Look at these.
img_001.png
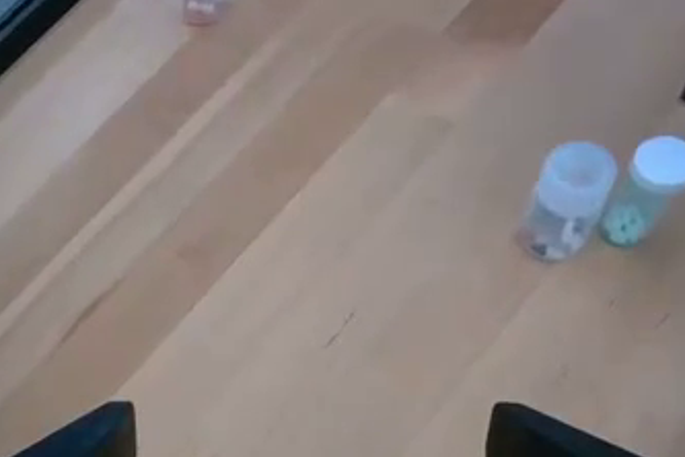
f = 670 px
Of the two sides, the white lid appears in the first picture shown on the right.
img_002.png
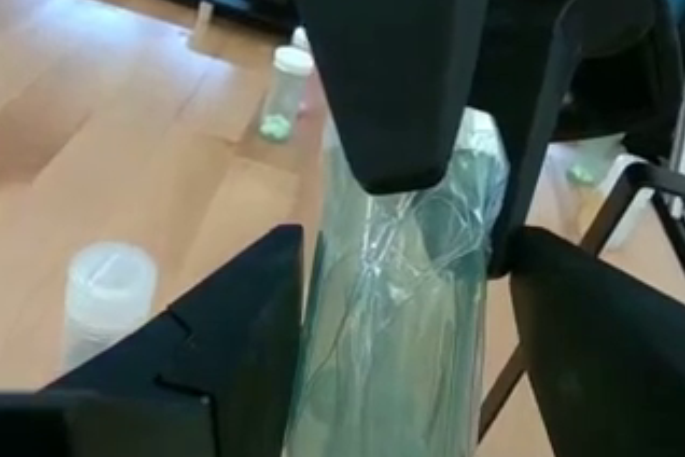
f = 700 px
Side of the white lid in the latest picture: left.
